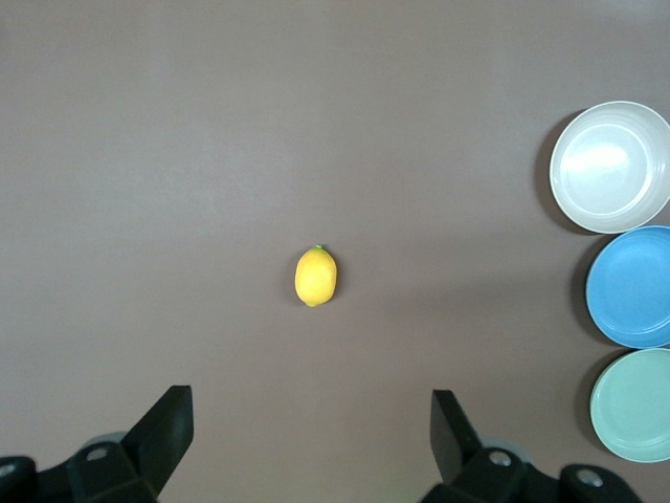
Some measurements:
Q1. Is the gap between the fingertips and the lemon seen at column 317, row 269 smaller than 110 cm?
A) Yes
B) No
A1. A)

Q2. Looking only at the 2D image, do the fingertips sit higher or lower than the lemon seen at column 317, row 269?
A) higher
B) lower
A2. B)

